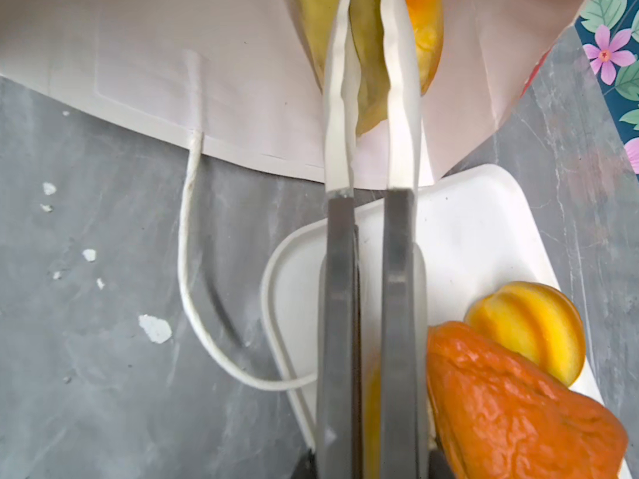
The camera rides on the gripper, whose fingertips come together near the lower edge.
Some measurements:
required lateral move for the small white fleck at pixel x=157, y=330 = Left.
left or right from the jaws to the white tray at pixel x=480, y=245 = Right.
the small white fleck at pixel x=157, y=330 depth (from camera) = 15.9 cm.
